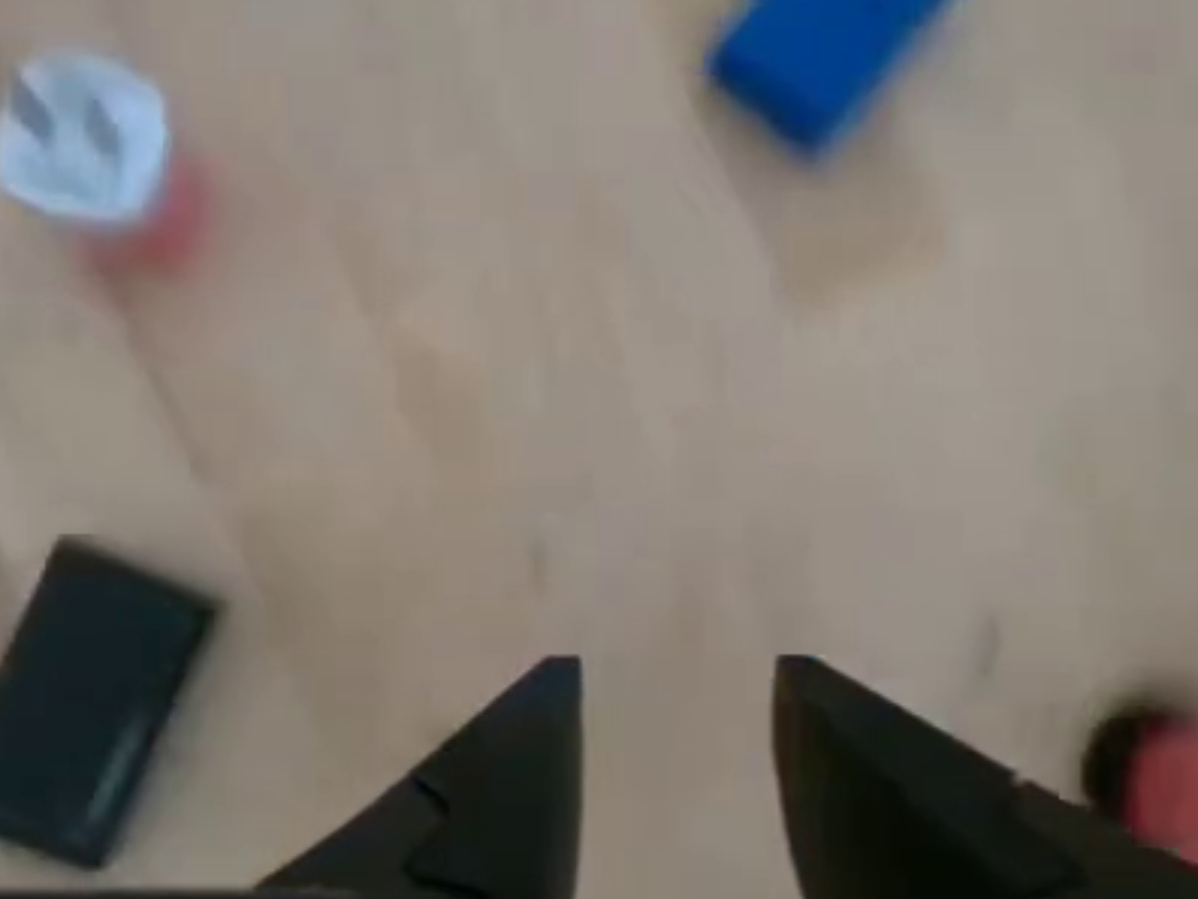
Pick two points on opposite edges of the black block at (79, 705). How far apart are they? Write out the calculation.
True span ≈ 6.1 cm
Edges: (18, 843), (141, 568)
Apparent span = √((141 − 18)² + (843 − 568)²) = 301 px
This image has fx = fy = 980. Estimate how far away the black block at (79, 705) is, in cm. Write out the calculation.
Distance from the camera = focal length × true span ÷ apparent span = 980 × 6.1 ÷ 301 = 19.9 cm
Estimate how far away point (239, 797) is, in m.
0.22
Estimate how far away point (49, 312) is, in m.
0.21
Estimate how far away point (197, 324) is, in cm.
22.0
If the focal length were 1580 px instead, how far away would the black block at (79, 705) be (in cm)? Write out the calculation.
Distance from the camera = focal length × true span ÷ apparent span = 1580 × 6.1 ÷ 301 = 32.0 cm
